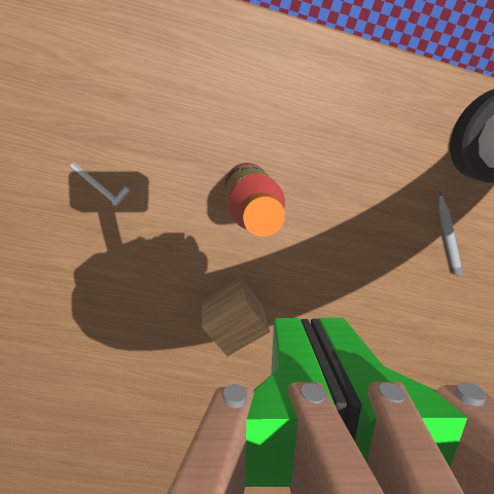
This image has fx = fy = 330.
L/R of the hex key @ (99, 186) w.r.t. gripper:
left
L/R of the pen w.r.t. gripper:
right
L/R of the surface at (392, 263) w.r.t. gripper:
right
L/R of the surface at (188, 351) w.r.t. gripper:
left
